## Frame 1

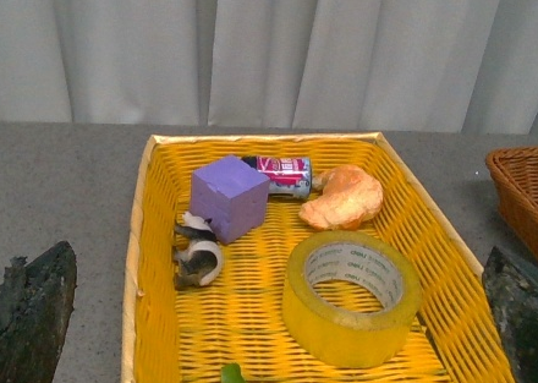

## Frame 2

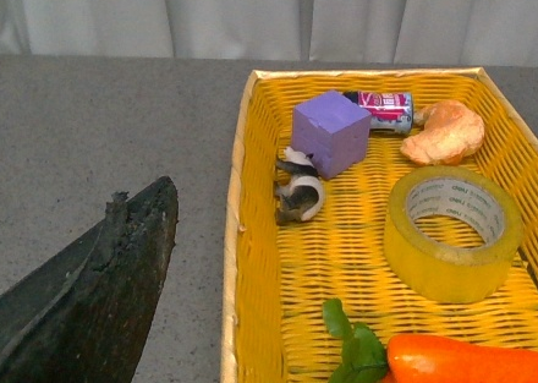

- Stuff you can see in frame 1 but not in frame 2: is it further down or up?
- Up
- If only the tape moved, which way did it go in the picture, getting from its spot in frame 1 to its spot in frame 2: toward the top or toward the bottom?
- Toward the top
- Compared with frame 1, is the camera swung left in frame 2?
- Yes
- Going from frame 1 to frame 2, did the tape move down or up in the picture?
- Up
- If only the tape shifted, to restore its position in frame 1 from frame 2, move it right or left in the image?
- Left
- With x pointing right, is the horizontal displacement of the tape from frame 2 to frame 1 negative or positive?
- Negative
